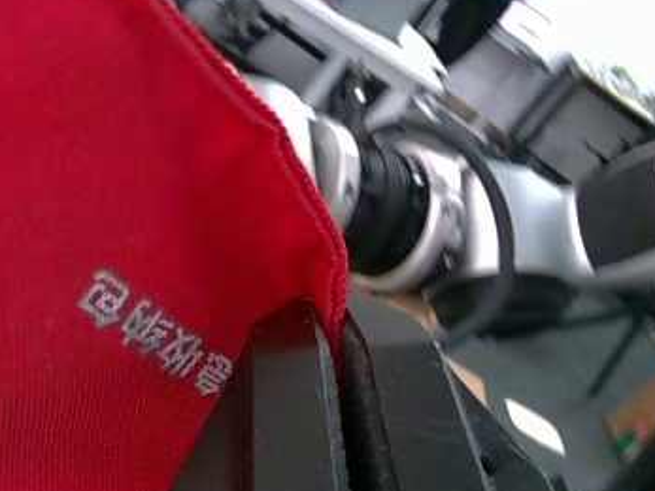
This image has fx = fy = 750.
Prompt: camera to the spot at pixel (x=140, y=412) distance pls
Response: In this image, the depth of the spot at pixel (x=140, y=412) is roughly 0.100 m.

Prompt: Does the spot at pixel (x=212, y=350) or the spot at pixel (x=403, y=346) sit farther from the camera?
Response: In this photo, of the spot at pixel (x=212, y=350) and the spot at pixel (x=403, y=346), the more distant one is the spot at pixel (x=212, y=350).

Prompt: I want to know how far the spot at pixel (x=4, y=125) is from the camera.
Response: The distance between the camera and the spot at pixel (x=4, y=125) comes out to 0.086 m.

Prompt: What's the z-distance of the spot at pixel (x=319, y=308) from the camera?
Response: The range from the camera to the spot at pixel (x=319, y=308) is 0.086 m.

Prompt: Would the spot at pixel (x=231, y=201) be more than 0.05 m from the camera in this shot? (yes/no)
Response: yes

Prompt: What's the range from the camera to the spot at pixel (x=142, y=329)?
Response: In camera coordinates, the spot at pixel (x=142, y=329) has a depth of 0.097 m.

